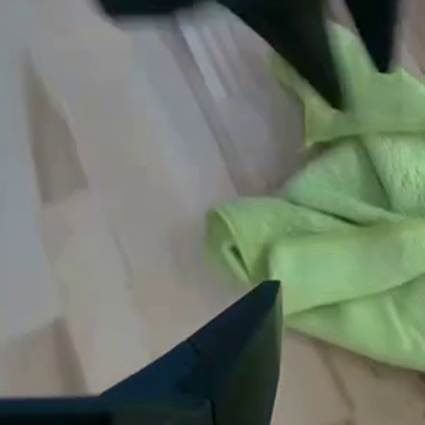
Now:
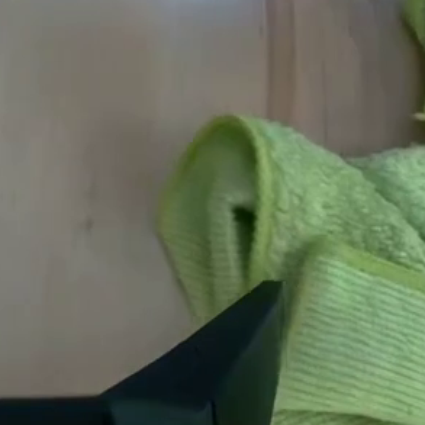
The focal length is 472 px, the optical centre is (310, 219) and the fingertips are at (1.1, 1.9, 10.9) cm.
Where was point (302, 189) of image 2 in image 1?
[254, 223]
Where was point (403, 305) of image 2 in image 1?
[322, 252]
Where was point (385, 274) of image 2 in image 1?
[312, 241]
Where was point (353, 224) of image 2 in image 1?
[284, 225]
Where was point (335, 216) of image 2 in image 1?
[274, 226]
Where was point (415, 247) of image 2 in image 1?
[319, 220]
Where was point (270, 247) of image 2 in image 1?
[249, 257]
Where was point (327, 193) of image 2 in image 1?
[267, 217]
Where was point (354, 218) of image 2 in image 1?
[283, 222]
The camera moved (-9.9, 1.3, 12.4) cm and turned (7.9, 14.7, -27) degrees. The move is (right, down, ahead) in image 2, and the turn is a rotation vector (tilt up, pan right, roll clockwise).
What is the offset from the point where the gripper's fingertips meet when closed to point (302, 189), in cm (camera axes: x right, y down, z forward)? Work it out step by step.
Same point in image 1: (254, 223)
Lens distortion: small
Without the rotation = (254, 223) rotated by (-7.9, -14.7, 27) degrees = (117, 231)
Disparity in x = 117 - 302 = -185 px
Pixels from centre = 117 - 310 = -193 px
Depth = (focal length * move right - pixels from centre * move ahead) / disparity = (472 * (-9.9) - (-193) * 12.4) / (-185) = (-4672.8 - (-2393.2)) / (-185) = -2279.6 / (-185) = 12.3 cm
Right of the camera = (x - centre x) * depth / focal length = (302 - 310) * 12.3 / 472 = -0.2 cm
Down from the camera = (y - centre y) * depth / focal length = (189 - 219) * 12.3 / 472 = -0.8 cm
Offset = (right, down, depth) - fingertips = (-0.2, -0.8, 12.3) - (1.1, 1.9, 10.9) = (-1.3, -2.7, 1.4) cm
Between the fingers? no
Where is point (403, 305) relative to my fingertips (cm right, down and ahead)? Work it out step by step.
Same point in image 1: (322, 252)
Lens distortion: small
Without the rotation = (322, 252) rotated by (-7.9, -14.7, 27) degrees = (169, 291)
Disparity in x = 169 - 403 = -234 px
Pixels from centre = 169 - 310 = -141 px
Depth = (focal length * move right - pixels from centre * move ahead) / disparity = (472 * (-9.9) - (-141) * 12.4) / (-234) = (-4672.8 - (-1748.4)) / (-234) = -2924.4 / (-234) = 12.5 cm
Right of the camera = (x - centre x) * depth / focal length = (403 - 310) * 12.5 / 472 = 2.5 cm
Down from the camera = (y - centre y) * depth / focal length = (305 - 219) * 12.5 / 472 = 2.3 cm
Offset = (right, down, depth) - fingertips = (2.5, 2.3, 12.5) - (1.1, 1.9, 10.9) = (1.4, 0.4, 1.6) cm
Between the fingers? maybe
